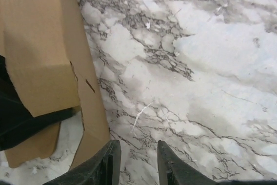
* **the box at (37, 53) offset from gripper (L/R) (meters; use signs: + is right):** -0.078
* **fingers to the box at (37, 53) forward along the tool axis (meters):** 0.060
